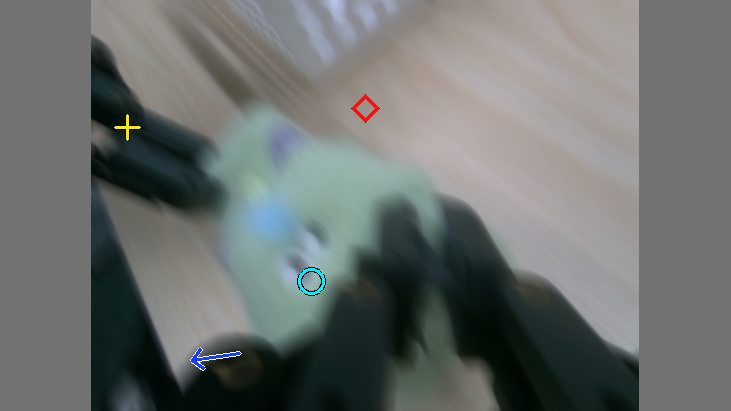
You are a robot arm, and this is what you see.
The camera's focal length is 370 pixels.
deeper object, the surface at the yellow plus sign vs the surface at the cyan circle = surface at the yellow plus sign
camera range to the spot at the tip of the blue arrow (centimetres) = 17
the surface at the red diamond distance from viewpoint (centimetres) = 20
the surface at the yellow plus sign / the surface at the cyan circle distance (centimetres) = 11
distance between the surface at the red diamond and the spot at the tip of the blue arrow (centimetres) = 15
